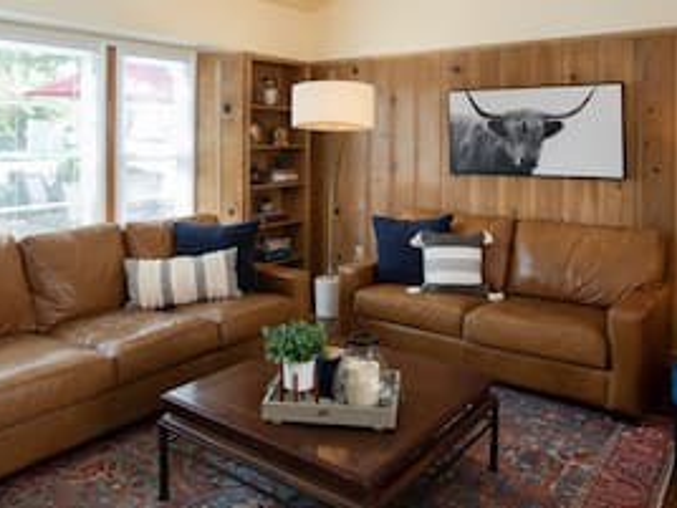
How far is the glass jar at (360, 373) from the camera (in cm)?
226.0
